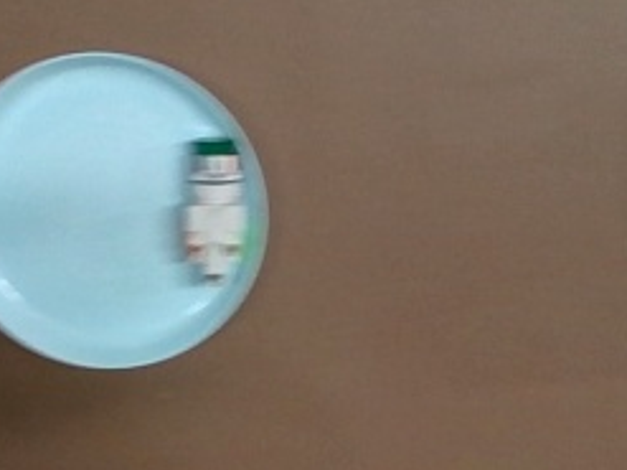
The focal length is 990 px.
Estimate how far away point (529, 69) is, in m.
0.537
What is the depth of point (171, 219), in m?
0.575
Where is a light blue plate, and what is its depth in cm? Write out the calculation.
Pixel: (67, 163)
Edges: (102, 54), (102, 367)
Span in pixels = 367 - 54 = 313 px
Actual span ≈ 18.2 cm
Depth = focal length · actual span / span in pixels = 990 · 18.2 / 313 = 57.6 cm
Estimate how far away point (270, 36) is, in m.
0.540
